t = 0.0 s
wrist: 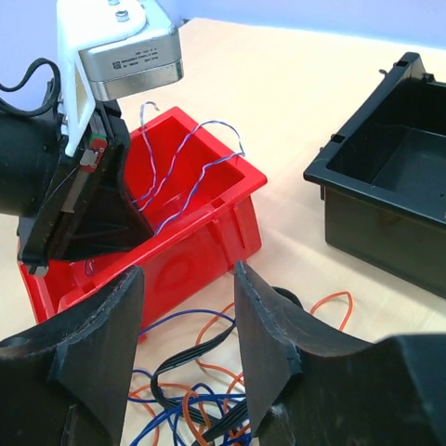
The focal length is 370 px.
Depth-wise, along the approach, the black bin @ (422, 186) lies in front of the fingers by 12.1 centimetres.
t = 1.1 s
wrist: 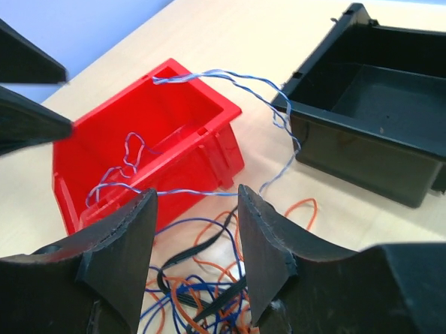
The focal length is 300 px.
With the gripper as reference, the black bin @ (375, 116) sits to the right.
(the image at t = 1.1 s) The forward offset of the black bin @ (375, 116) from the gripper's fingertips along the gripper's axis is 12.2 centimetres.
